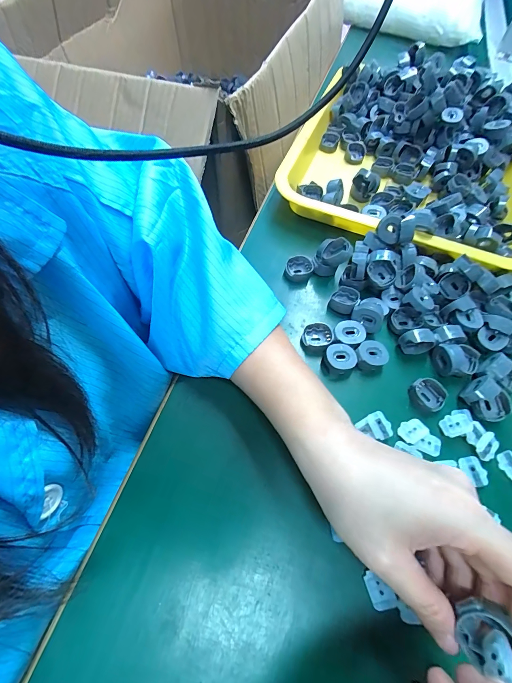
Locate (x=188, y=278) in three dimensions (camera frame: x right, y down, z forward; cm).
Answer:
(-5.2, -4.9, 24.5)

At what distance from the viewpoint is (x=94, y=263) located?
19.9 centimetres

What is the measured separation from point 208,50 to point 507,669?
1.18 m

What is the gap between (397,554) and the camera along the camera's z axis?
0.16 m

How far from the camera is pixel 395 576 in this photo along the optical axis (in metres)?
0.16

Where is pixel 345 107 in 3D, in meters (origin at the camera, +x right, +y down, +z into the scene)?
(0.132, -0.344, 0.460)

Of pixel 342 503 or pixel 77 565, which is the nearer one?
pixel 342 503

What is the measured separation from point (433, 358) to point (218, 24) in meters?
1.00

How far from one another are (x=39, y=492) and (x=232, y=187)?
409 mm

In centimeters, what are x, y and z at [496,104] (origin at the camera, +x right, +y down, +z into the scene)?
(31.6, -31.2, 41.1)

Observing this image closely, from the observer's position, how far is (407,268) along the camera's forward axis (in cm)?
31.8

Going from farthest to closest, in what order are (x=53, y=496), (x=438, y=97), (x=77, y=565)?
1. (x=438, y=97)
2. (x=77, y=565)
3. (x=53, y=496)

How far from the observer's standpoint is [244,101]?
35.3cm

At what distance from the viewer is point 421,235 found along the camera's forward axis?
32.9cm

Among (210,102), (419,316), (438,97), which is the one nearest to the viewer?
(419,316)

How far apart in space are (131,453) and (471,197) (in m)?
0.49

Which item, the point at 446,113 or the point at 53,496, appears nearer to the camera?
the point at 53,496

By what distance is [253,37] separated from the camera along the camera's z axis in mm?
793

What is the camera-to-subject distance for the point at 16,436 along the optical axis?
0.542 ft

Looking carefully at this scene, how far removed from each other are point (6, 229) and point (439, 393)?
321 millimetres

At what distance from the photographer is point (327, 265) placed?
32.5 centimetres

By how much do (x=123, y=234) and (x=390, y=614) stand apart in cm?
30.4
